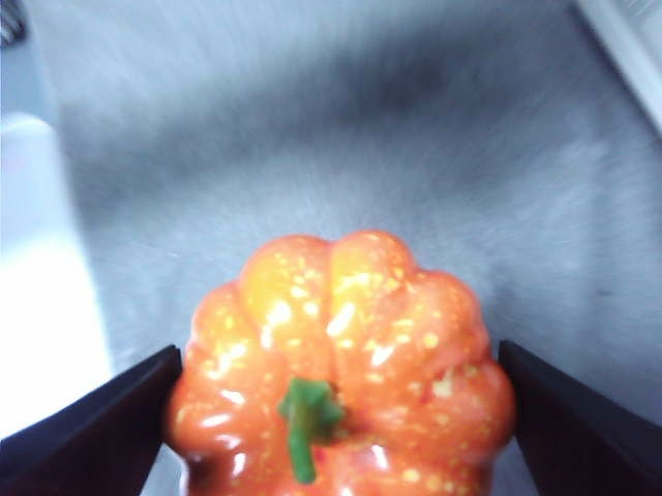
1. Where along the depth axis is the surface at 279,465, counting from the camera? Roughly is fine. Reply in plain English.
I'd say 9 cm.
2. How far do you reckon the surface at 519,460 is from the surface at 63,297? Roughly is fine. Reply in plain English.
Roughly 26 cm in a straight line.
3. Please estimate how far the surface at 348,21 lies from the surface at 307,377. Roughly is fine. Reply in plain English.
Roughly 27 cm in a straight line.
4. For this image, determine the depth of the surface at 91,267. Roughly is fine. Reply in plain English.
27 cm, roughly.
5. The surface at 63,297 is how far from the camera? Roughly is fine. Reply in plain English.
I'd say 27 cm.
6. Check: the surface at 348,21 nearer than 20 cm to camera? Answer yes or no.
no
7. Looking at this photo, what's the depth of the surface at 519,460? Roughly is fine. Reply in plain English.
Somewhere near 22 cm.
